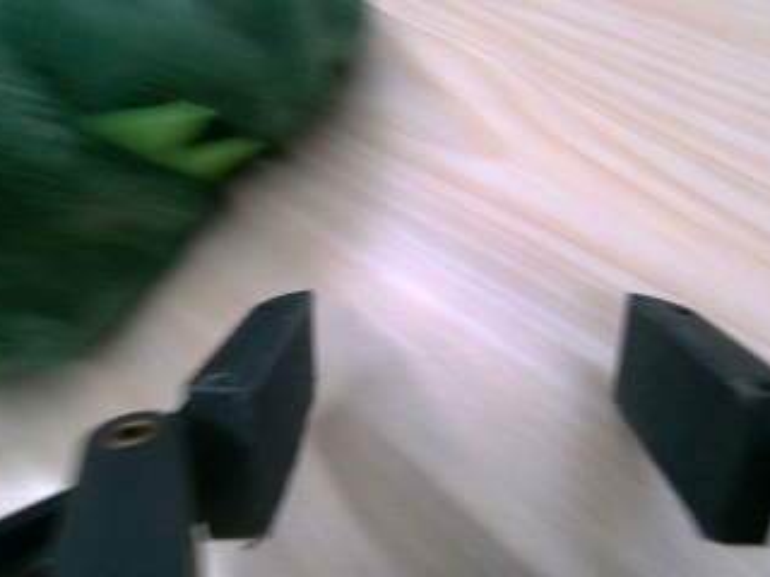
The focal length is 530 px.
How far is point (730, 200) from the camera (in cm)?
13.4
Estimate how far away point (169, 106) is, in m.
0.111
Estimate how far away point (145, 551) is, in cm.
4.6
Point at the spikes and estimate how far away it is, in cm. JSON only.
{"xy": [169, 135], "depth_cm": 11.4}
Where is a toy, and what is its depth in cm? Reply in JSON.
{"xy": [39, 169], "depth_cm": 9.7}
